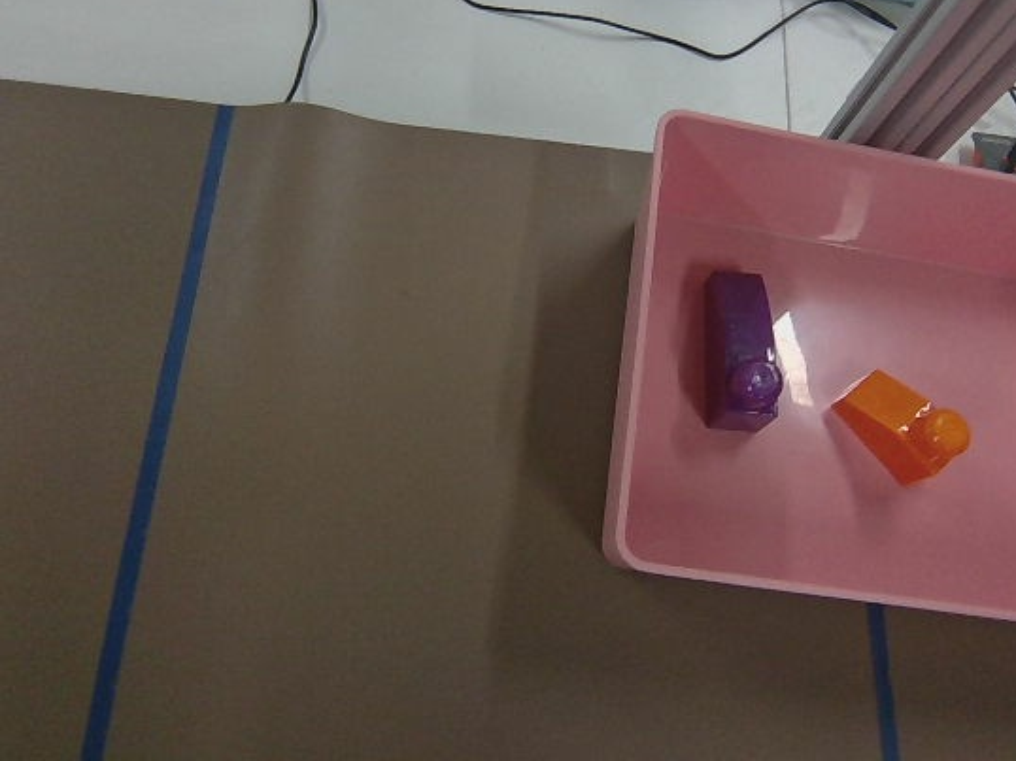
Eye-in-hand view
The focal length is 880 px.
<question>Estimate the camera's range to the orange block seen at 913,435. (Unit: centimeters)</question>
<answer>Estimated at 48.6 centimeters.</answer>
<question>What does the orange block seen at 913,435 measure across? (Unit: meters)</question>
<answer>0.043 meters, roughly.</answer>
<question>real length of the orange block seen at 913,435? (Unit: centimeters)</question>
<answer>Roughly 6.6 centimeters.</answer>
